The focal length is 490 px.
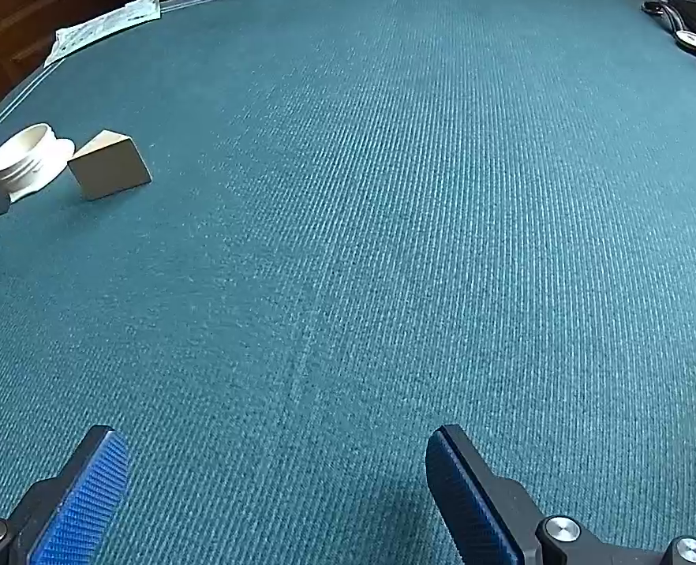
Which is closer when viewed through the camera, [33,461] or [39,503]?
[39,503]

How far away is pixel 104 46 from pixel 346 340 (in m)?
0.448

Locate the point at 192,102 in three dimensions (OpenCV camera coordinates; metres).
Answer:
(-0.097, -0.117, 0.286)

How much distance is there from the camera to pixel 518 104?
23.3cm

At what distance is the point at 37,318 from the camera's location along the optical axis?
0.609ft

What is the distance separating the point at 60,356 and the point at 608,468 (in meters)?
0.200

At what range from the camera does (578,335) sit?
14.7cm

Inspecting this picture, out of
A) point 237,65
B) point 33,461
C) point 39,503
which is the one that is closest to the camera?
point 39,503

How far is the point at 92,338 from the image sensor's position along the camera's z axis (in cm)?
17.4

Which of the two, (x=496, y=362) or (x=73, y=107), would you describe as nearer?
(x=496, y=362)

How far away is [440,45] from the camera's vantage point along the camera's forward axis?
0.939 feet

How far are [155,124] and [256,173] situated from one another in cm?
10.5

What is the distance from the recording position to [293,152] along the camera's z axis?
230mm

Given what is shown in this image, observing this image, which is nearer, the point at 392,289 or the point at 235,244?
the point at 392,289

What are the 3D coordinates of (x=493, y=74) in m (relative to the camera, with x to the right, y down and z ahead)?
(0.087, -0.119, 0.255)

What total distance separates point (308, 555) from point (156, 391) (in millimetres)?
77

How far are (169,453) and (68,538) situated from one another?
0.226ft

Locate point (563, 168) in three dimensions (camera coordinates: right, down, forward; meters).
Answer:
(0.097, -0.051, 0.198)

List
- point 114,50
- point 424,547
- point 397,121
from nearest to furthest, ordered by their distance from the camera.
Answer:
point 424,547, point 397,121, point 114,50

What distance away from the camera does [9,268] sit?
211 mm

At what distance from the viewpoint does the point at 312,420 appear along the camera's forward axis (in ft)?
0.466

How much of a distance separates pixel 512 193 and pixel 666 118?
12.4cm

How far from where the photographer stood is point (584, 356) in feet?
0.467
